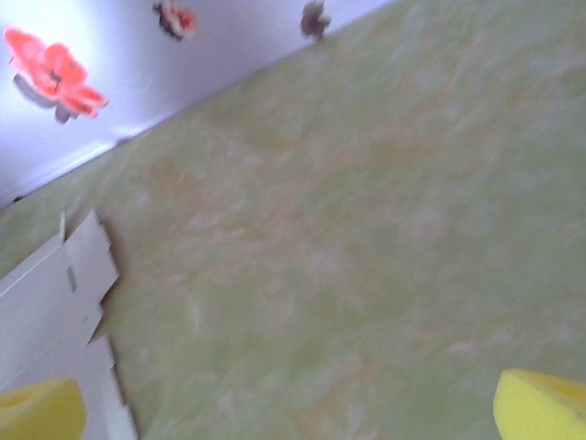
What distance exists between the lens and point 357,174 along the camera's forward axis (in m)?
0.346

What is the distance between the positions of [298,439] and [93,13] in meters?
0.430

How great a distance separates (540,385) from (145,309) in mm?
343

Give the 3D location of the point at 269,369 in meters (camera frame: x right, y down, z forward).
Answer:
(-0.017, 0.105, 0.287)

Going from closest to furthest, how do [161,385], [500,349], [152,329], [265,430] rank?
[500,349], [265,430], [161,385], [152,329]

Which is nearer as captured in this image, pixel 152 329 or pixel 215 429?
pixel 215 429

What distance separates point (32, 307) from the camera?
1.450 ft

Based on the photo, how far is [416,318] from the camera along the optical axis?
0.263 metres

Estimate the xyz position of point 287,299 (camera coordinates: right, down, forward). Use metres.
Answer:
(-0.005, 0.060, 0.311)

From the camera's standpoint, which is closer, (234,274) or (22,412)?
(22,412)

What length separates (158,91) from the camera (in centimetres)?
49.2

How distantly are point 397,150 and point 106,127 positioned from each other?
14.74 inches

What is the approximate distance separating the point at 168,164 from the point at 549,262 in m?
0.378

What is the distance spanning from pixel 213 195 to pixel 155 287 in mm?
104

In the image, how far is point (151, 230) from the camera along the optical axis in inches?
16.63

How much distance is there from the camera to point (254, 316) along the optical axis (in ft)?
1.033

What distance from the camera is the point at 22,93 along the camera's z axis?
18.41 inches

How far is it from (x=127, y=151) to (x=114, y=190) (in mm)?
61

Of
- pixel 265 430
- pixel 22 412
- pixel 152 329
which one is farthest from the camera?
pixel 152 329

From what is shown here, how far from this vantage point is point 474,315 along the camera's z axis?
0.250m

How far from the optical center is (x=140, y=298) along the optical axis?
0.377 m

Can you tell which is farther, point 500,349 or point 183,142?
point 183,142

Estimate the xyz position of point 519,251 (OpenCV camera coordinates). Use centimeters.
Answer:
(14.0, 2.0, 25.8)
